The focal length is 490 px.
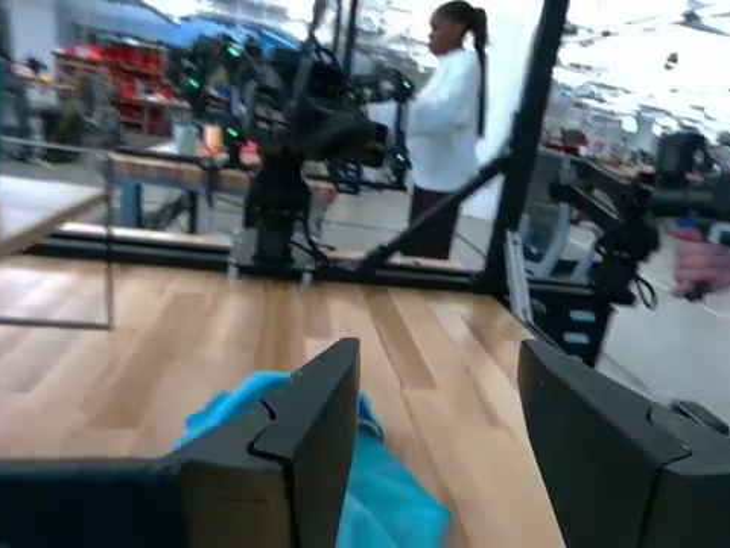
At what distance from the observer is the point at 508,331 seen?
2.287ft

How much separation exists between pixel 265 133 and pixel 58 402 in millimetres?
363

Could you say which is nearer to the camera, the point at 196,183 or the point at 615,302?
the point at 615,302

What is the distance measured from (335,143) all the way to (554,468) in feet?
1.68

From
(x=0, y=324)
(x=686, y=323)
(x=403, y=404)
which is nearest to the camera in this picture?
(x=403, y=404)

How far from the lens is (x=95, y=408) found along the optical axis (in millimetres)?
411

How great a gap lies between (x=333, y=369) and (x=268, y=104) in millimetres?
571

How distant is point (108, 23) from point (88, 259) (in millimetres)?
4543

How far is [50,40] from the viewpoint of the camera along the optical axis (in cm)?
440.6

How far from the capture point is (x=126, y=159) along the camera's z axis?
5.732 feet

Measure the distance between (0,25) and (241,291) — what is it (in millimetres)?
5092

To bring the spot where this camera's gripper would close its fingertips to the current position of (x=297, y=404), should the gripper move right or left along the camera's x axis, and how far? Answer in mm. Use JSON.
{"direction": "left", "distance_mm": 29}

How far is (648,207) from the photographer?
0.79m

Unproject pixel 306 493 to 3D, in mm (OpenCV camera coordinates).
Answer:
(-8, 31, 70)

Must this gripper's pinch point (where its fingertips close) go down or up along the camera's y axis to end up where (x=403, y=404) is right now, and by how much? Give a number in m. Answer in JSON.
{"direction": "down", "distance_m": 0.106}

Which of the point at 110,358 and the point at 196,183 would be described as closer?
the point at 110,358

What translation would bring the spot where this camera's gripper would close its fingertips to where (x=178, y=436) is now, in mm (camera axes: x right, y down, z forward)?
(-163, 106, 284)

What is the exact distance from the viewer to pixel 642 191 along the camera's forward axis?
31.12 inches

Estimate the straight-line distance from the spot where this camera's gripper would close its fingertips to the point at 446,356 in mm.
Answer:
493

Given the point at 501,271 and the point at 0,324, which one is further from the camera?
the point at 501,271

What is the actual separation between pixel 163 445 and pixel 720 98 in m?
5.28

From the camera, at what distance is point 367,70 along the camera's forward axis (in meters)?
0.65

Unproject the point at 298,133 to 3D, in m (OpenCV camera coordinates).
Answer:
(-0.073, -0.159, 0.566)

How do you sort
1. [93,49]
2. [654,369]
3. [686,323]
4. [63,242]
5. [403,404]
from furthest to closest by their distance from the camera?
[93,49], [686,323], [654,369], [63,242], [403,404]

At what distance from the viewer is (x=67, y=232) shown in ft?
2.55

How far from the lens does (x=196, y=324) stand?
586 mm

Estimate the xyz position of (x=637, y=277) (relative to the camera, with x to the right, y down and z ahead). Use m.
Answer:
(0.500, 0.007, 0.862)
